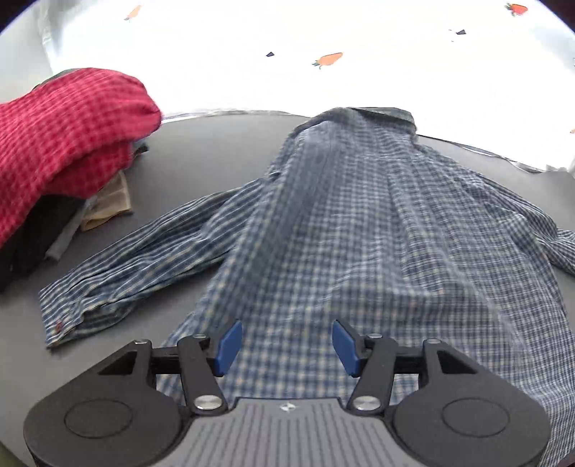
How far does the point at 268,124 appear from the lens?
57.3cm

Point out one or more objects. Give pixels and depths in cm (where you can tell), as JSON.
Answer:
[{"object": "grey table", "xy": [201, 151], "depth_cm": 48.1}, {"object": "red checked garment", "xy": [60, 143]}]

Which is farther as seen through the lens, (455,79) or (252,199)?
(455,79)

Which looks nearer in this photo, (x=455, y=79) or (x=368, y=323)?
(x=368, y=323)

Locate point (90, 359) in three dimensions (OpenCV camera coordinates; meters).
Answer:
(-0.208, 0.108, 0.215)

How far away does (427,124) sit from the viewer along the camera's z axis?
532mm

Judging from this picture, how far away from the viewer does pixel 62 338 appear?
0.708ft

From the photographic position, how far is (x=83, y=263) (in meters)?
0.28

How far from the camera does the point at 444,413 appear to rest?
0.05 metres

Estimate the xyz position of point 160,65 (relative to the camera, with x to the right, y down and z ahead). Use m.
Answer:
(-0.316, -0.486, 0.492)

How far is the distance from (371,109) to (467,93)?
0.25m

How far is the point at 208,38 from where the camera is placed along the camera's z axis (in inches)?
17.05

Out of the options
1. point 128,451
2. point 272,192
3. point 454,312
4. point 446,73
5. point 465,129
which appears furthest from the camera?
point 465,129

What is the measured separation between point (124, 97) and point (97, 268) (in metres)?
0.25

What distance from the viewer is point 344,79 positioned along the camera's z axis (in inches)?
18.98

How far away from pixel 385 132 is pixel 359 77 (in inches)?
5.36

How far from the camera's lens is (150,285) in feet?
0.83

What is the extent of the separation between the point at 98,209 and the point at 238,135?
0.32 metres
